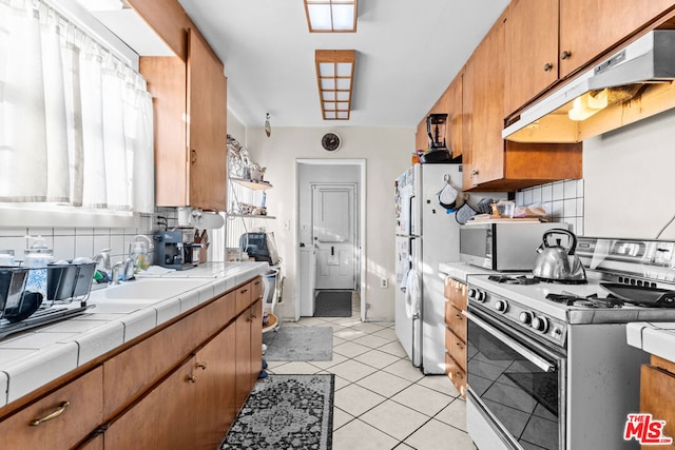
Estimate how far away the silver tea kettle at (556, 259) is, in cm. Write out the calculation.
Endpoints: (559, 228), (559, 282)
Real size ≈ 24.0 cm
Size in the image = 282 - 228 = 54 px
Focal length ≈ 340 px
Depth = focal length × real size / size in the image = 340 × 24.0 / 54 = 151.1 cm
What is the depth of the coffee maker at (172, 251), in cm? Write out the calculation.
Endpoints: (152, 262), (197, 262)
Real size ≈ 27.8 cm
Size in the image = 197 - 152 = 45 px
Depth = focal length × real size / size in the image = 340 × 27.8 / 45 = 210.0 cm
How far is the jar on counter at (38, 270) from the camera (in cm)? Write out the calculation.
Endpoints: (39, 235), (37, 291)
Real size ≈ 19.0 cm
Size in the image = √((39 - 37)² + (291 - 235)²) = 56 px
Depth = focal length × real size / size in the image = 340 × 19.0 / 56 = 115.4 cm
